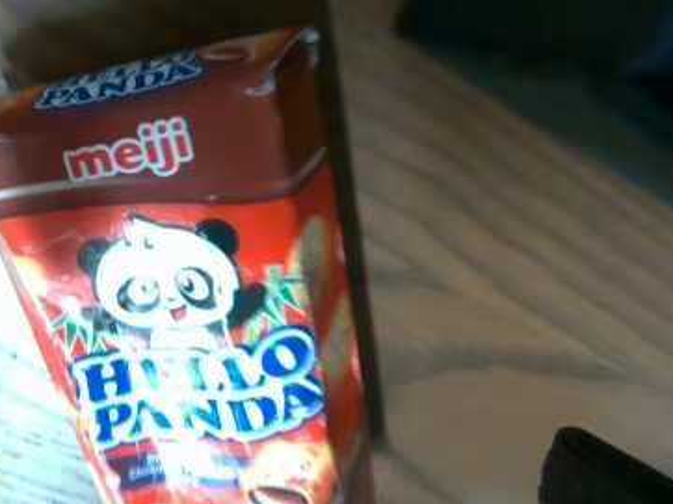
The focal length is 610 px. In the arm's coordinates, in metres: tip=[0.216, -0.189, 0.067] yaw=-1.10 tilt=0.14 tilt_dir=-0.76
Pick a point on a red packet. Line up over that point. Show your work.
Red packet: at (149, 162)
Spot straight below the gripper: (232, 337)
Offset right in the picture ≈ -0.014 m
Offset up in the picture ≈ 0.038 m
Picture right, in the arm's axes = (cos(yaw), sin(yaw)) = (cos(-1.10), sin(-1.10)) = (0.454, -0.891)
Picture up, in the arm's axes = (-sin(yaw), cos(yaw)) = (0.891, 0.454)
Move = offset right × picture right + offset up × picture up = -0.014 × (0.454, -0.891) + 0.038 × (0.891, 0.454) = (0.028, 0.030) m
Target = tip + move = (0.216, -0.189) + (0.028, 0.030) = (0.244, -0.159) m
Length of the move = √(0.028² + 0.030²) = 0.041 m
Lined up already (within 0.02 m)? 0.041 ≥ 0.02, so no
